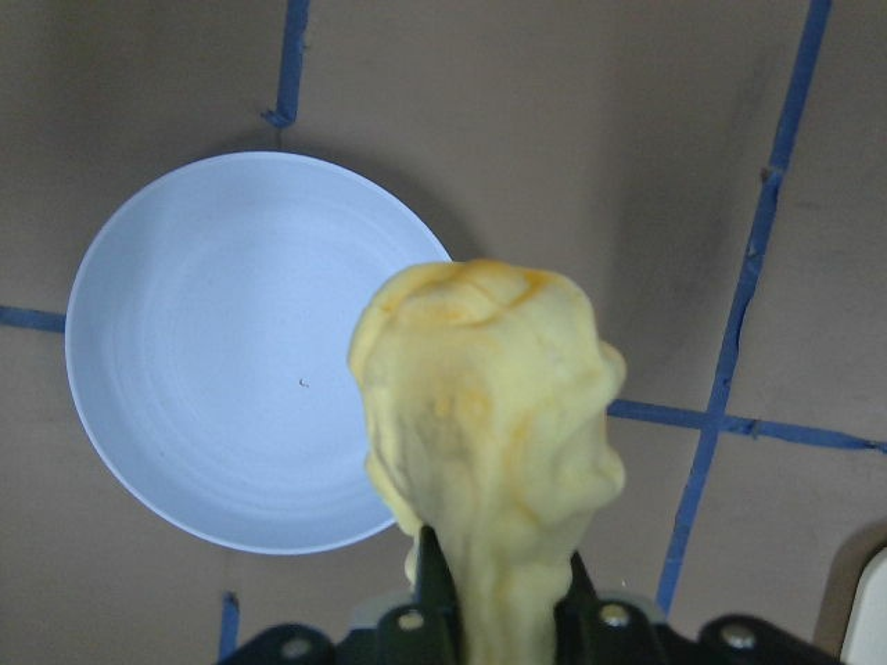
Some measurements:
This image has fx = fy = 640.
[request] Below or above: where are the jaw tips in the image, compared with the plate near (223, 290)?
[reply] below
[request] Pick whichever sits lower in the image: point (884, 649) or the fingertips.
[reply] point (884, 649)
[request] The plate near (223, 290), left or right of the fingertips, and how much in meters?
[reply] left: 0.125 m
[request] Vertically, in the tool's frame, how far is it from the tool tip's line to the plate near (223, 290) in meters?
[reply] up: 0.060 m
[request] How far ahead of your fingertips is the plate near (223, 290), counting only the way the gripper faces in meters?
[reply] about 0.173 m
